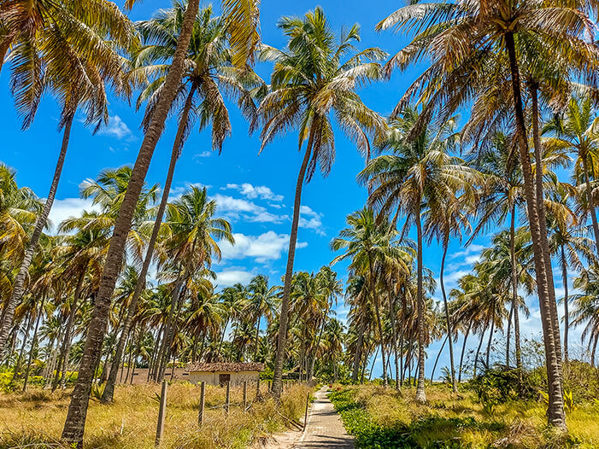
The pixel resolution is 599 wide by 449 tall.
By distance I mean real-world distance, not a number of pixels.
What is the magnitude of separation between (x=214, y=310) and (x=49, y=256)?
15.5 m

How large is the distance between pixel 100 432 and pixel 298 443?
477 centimetres

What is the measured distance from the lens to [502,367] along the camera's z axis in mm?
14959

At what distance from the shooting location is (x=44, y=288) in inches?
981

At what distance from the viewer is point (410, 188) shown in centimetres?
1918

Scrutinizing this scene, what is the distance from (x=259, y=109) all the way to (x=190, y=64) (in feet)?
10.0

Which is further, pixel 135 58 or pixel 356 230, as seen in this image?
pixel 356 230

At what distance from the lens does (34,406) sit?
46.7ft

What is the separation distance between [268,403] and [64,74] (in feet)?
36.8

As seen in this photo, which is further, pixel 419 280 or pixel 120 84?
pixel 419 280

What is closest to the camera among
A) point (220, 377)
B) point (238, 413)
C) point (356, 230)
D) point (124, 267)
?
point (238, 413)

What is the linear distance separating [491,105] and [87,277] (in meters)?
29.3

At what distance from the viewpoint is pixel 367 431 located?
11.1 m

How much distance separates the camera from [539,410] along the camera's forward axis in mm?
11481

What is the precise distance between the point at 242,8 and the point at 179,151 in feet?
28.5

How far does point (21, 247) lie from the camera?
18.9 meters

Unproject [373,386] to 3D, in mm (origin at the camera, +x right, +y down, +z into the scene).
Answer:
(6462, 14046, 33321)

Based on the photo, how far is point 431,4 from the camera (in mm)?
10494

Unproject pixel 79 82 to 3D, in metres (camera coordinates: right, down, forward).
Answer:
(-6.01, -3.88, 10.62)

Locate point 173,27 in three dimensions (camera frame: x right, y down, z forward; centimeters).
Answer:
(-486, -758, 1493)

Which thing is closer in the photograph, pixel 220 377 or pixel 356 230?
pixel 356 230

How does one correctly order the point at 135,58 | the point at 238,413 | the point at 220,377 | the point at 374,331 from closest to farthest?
the point at 238,413 → the point at 135,58 → the point at 220,377 → the point at 374,331

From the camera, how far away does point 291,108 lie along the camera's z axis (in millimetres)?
15665
